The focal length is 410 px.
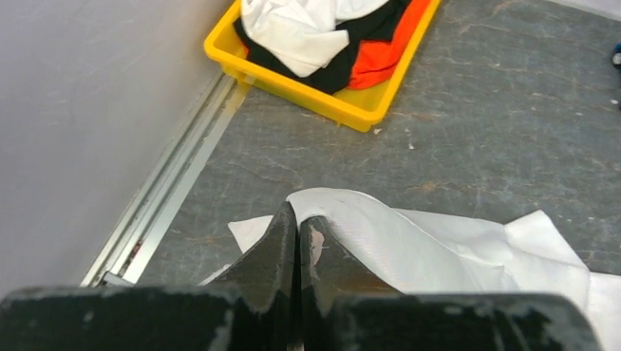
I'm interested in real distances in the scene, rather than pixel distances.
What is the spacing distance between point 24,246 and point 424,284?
0.390 m

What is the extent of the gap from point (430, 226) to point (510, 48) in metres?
0.304

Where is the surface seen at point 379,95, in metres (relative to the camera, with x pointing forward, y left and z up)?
(0.547, -0.092, 0.108)

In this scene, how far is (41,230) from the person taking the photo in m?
0.410

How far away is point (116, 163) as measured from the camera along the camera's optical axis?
475mm

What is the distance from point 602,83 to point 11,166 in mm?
703

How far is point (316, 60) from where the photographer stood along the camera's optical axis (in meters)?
0.533

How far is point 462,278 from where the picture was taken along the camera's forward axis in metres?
0.423

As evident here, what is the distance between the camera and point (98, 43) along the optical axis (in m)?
0.384

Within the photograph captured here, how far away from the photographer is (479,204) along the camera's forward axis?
495 mm

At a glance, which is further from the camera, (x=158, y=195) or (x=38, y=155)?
(x=158, y=195)

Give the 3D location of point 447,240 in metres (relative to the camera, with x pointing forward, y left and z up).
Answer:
(0.459, -0.152, -0.072)

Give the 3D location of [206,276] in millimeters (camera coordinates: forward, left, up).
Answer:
(465, 118, -114)

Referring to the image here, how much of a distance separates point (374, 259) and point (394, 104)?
239 millimetres

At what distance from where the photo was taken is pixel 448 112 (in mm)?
543

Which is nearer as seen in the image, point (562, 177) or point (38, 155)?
point (38, 155)

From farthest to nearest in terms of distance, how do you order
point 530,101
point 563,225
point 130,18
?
point 530,101, point 563,225, point 130,18

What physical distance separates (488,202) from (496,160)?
0.058 meters

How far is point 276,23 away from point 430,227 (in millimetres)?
321

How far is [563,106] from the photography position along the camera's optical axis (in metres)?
0.546

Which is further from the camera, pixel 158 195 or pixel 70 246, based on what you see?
pixel 158 195

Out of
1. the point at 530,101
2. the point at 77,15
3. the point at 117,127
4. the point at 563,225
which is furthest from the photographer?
the point at 530,101

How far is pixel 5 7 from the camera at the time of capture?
0.293 metres
